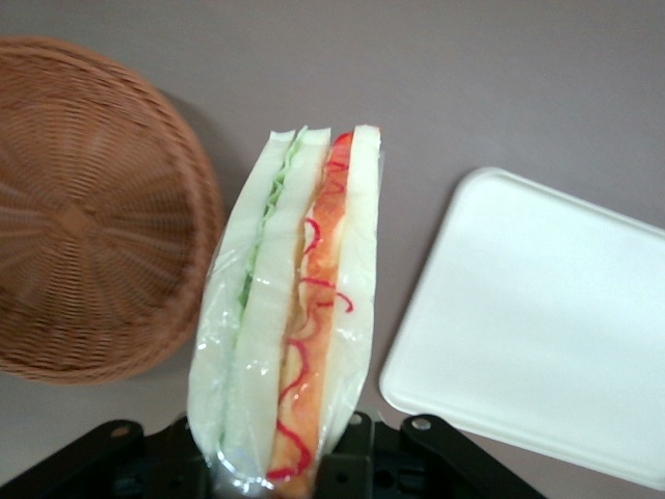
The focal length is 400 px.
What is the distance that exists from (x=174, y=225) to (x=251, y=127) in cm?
11.6

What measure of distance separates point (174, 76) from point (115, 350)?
0.26m

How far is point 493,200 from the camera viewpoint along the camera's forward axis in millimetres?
386

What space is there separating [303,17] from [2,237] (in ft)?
1.13

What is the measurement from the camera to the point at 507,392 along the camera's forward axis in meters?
0.43

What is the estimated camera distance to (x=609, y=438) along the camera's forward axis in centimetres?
44.7

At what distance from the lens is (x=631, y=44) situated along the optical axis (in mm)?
361

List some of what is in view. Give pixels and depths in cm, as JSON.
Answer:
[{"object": "sandwich", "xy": [296, 313], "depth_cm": 12.0}]

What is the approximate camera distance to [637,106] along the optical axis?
0.37 meters

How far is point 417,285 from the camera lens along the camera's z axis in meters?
0.41

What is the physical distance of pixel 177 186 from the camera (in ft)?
1.21

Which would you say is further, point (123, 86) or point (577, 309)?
point (577, 309)

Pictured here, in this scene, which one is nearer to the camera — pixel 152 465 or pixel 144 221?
pixel 152 465

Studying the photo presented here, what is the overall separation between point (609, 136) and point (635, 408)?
0.29m

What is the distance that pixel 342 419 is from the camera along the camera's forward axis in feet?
0.35

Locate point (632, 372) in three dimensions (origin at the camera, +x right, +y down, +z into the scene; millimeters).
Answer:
(318, 126, 430)

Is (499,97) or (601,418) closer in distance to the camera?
(499,97)

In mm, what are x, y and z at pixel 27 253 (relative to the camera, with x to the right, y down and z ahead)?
(-292, -2, 380)
